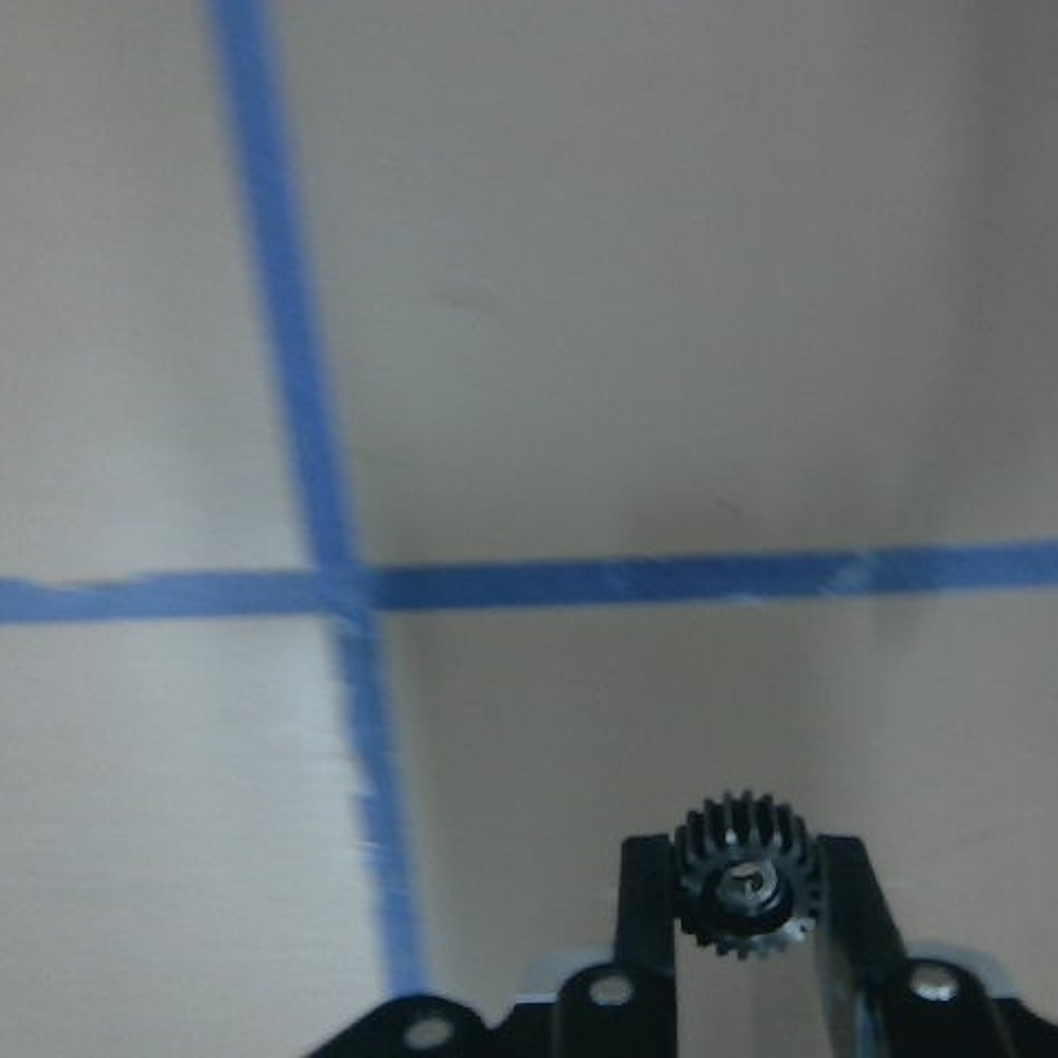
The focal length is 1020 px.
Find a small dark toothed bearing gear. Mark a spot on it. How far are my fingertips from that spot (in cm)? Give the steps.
Where the fingertips would meet: at (742, 899), depth ≈ 16.0 cm
Small dark toothed bearing gear: at (748, 854), depth ≈ 14.6 cm
Forward = object depth - fingertip depth = 14.6 - 16.0 = -1.4 cm
Right of the fingertips ≈ 0.0 cm
Down from the fingertips ≈ -1.2 cm
Straight-line distance = √(forward² + right² + down²) = √((-1.4)² + 0.0² + (-1.2)²) = 1.8 cm
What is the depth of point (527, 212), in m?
0.189
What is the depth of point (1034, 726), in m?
0.220
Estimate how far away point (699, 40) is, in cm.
18.1
